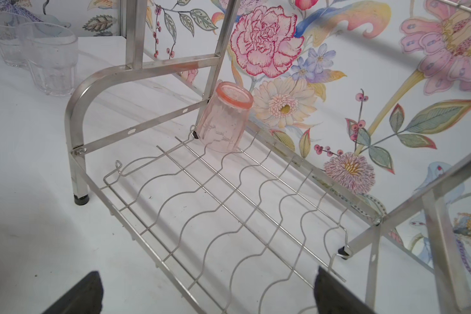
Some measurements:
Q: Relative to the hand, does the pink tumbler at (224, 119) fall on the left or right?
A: right
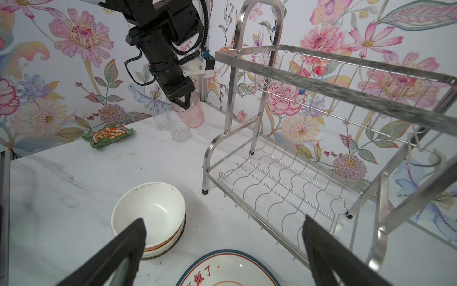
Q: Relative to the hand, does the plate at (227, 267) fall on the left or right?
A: right
